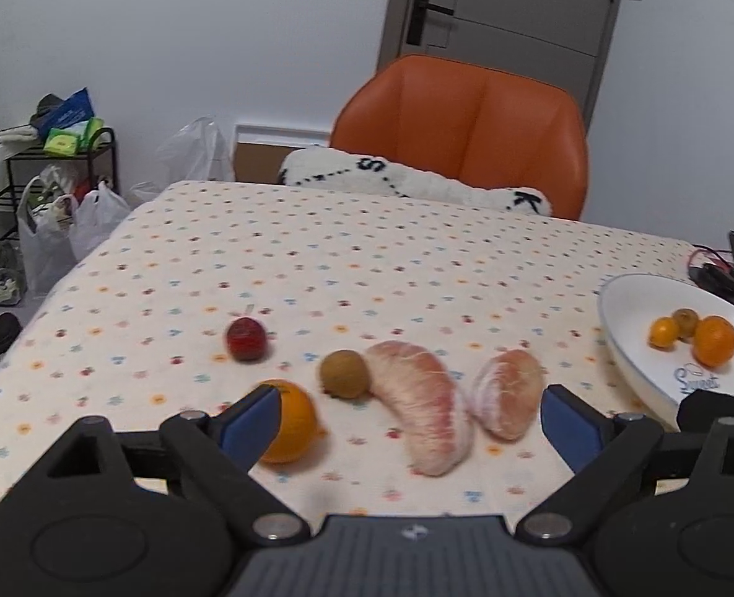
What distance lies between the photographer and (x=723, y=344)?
0.279 metres

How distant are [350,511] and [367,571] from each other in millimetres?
149

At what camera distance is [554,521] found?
0.197ft

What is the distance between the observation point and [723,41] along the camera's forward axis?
861 millimetres

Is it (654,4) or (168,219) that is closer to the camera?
(168,219)

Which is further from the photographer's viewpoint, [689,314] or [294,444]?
[689,314]

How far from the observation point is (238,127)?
1.605 metres

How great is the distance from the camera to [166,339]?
0.267m

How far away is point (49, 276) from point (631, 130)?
6.893 feet

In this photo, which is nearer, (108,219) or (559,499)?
(559,499)

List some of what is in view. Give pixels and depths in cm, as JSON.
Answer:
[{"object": "small red fruit", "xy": [246, 338], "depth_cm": 25.7}, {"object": "orange chair", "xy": [461, 127], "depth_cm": 82.0}, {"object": "brown kiwi-like fruit", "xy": [344, 374], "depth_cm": 24.1}]

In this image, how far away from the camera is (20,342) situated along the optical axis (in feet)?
0.778

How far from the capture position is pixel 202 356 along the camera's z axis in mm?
260

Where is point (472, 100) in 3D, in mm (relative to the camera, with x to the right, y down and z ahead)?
(196, -376, 805)

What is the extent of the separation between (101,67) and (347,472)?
186.9 centimetres

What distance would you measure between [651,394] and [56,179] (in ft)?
6.015

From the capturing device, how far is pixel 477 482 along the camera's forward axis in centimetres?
20.9

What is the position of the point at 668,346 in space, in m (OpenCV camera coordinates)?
(0.242, 0.041, 0.314)
